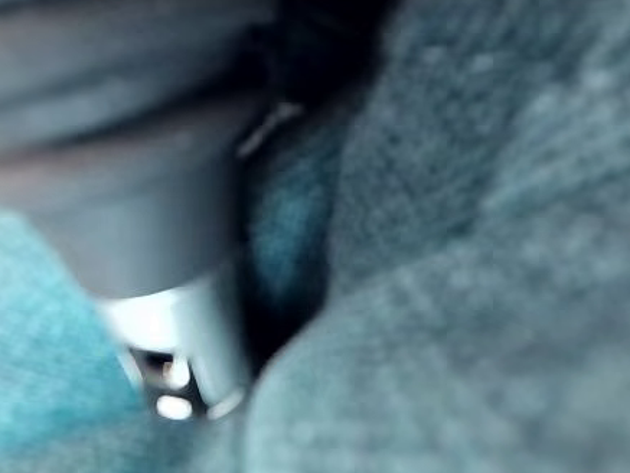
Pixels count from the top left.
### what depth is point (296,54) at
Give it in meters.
0.084 m

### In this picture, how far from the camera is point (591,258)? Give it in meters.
0.053 m

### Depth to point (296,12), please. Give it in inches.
3.1 in

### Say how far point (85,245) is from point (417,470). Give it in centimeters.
5.6 cm

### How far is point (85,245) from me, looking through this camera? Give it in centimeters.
6.3 cm

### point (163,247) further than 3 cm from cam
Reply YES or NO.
YES

